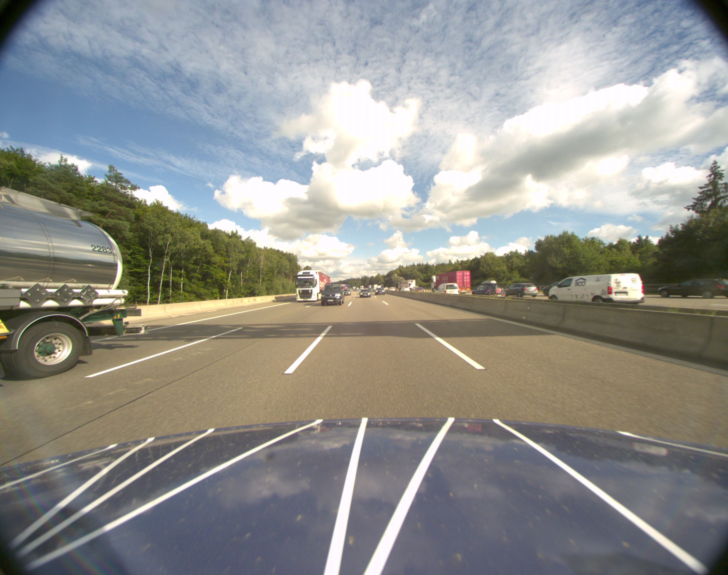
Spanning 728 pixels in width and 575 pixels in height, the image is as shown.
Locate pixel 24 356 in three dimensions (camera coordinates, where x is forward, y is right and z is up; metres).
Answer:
(4.58, -6.13, -1.18)

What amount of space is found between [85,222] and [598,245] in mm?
76620

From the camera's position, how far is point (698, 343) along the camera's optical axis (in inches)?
195

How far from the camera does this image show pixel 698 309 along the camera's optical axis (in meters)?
13.2

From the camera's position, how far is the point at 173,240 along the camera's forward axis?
144ft

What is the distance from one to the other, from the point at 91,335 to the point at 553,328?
12824mm

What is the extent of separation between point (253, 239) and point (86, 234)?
72.3m

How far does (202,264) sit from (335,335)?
55.8 metres

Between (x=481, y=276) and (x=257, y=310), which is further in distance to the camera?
(x=481, y=276)

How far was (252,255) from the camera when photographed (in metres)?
73.9

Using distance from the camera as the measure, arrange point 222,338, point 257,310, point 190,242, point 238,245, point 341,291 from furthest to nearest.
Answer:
point 238,245 → point 190,242 → point 341,291 → point 257,310 → point 222,338

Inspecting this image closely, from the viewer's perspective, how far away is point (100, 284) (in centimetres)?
602

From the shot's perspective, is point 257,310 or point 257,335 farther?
point 257,310

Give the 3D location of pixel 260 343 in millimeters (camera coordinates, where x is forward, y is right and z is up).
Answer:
(8106, -3328, -1677)

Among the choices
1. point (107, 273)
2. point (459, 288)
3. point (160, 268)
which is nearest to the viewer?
point (107, 273)

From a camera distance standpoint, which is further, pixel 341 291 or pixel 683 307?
pixel 341 291

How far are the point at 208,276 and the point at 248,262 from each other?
12.4 metres

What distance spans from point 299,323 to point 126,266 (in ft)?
22.5

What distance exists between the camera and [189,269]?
48.9 metres

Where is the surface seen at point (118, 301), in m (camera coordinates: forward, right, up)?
(6.34, -6.13, -0.28)

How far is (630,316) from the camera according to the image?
6299 millimetres

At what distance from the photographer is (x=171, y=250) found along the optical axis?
42.0m

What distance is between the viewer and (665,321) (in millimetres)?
5553
